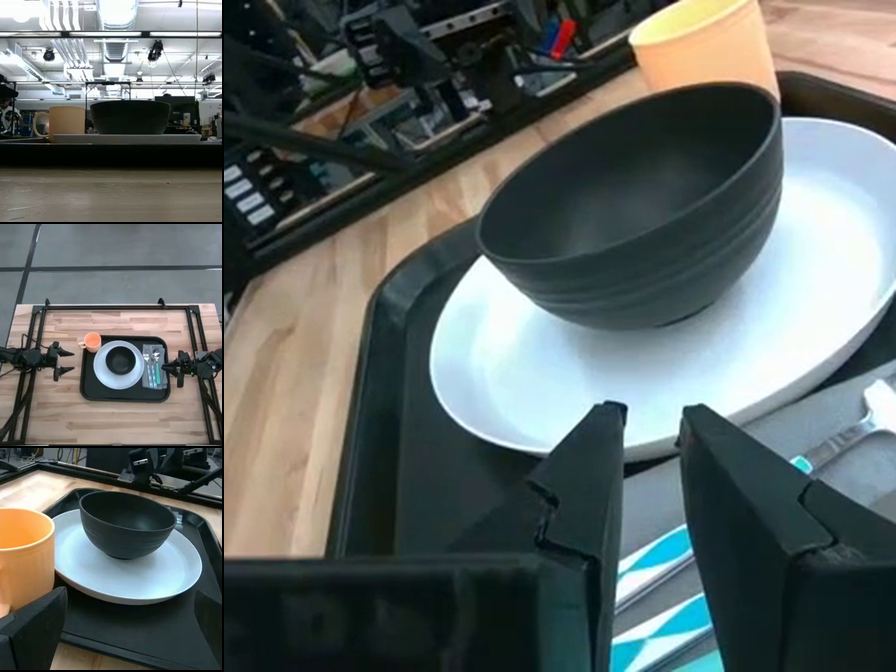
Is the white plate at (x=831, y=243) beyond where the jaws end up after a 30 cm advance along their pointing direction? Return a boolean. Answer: false
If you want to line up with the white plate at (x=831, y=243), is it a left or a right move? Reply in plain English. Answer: In this image, the white plate at (x=831, y=243) sits on the gripper's right.
